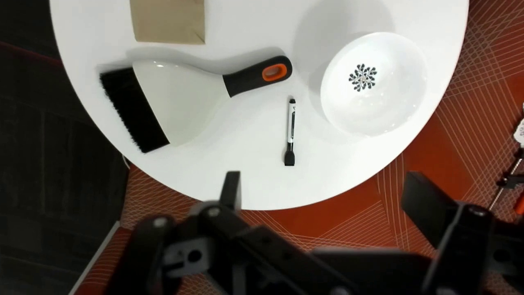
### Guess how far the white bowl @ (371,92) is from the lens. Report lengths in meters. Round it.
0.47

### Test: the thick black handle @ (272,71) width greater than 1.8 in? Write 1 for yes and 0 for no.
0

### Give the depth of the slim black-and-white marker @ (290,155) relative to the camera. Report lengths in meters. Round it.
0.53

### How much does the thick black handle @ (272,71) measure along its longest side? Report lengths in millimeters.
101

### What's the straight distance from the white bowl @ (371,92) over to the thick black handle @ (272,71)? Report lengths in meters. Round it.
0.16

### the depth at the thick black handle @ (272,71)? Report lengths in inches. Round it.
17

